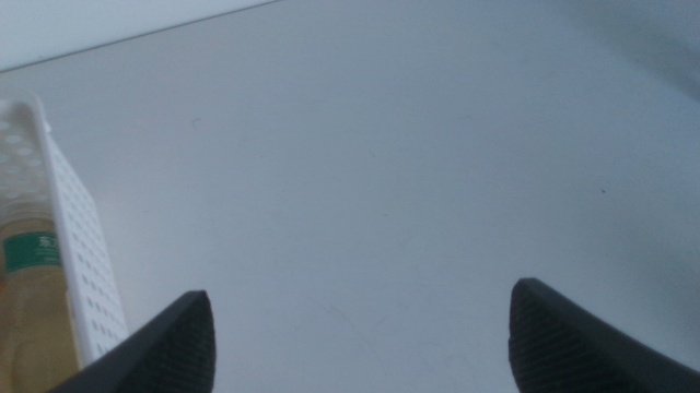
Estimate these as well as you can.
Operator: which direction should the robot hand go, and how much, to face the yellow tea bottle straight on
Give it in inches. No need to be exact. Number only. Use signs: + is right and up.
Robot: [-8, -5]
Operator: How far is the yellow tea bottle from where the picture was taken in inches? No need to be exact. Number only.
Robot: 12
